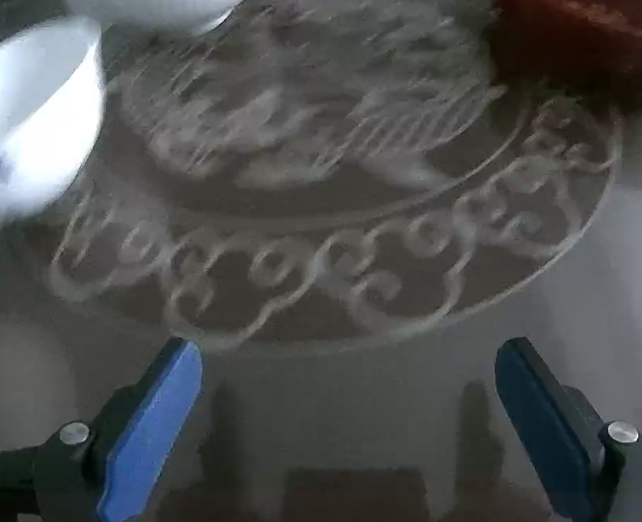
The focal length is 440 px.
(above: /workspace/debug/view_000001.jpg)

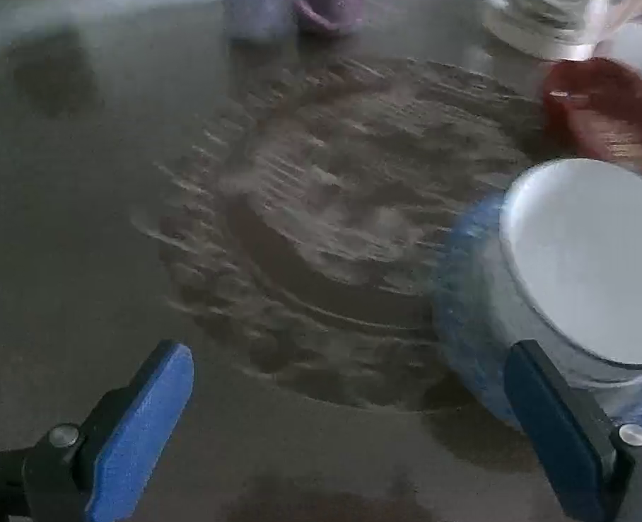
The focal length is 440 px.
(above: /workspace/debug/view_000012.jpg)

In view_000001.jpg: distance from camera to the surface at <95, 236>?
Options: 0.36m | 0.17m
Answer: 0.17m
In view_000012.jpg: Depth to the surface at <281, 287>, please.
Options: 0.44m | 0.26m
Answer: 0.26m
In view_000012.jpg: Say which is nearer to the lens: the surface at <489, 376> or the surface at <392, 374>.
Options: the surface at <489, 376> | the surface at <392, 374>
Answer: the surface at <489, 376>
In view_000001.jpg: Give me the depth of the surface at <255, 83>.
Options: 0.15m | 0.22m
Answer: 0.22m
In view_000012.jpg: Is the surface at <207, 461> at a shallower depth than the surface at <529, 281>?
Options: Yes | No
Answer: No
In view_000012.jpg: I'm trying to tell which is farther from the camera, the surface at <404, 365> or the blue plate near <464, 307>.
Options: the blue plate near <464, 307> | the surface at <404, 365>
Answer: the surface at <404, 365>
